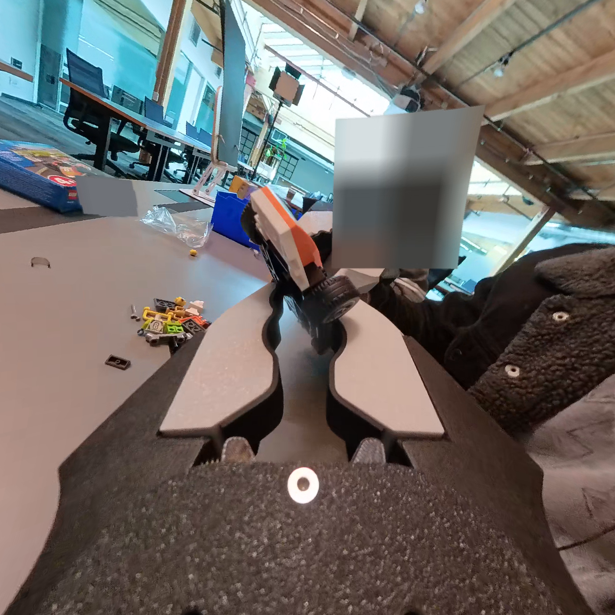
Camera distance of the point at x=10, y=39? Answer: 3.73 m.
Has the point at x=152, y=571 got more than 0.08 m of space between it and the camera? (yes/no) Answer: No.
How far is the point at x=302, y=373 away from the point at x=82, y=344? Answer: 0.22 m.
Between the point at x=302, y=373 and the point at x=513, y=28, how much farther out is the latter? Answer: 2.54 m.
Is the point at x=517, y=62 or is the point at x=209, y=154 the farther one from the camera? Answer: The point at x=209, y=154.
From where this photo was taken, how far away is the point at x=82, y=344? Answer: 0.22 m.
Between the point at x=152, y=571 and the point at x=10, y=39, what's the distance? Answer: 6.87 m.
